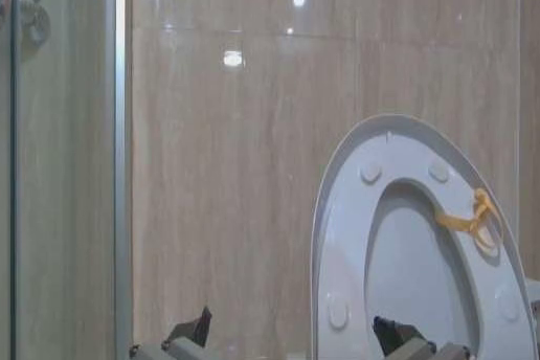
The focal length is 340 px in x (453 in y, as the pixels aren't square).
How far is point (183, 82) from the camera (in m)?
0.84
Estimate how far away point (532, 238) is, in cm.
89.2
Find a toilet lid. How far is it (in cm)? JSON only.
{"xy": [387, 262], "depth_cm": 61.9}
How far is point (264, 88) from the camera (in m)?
0.86
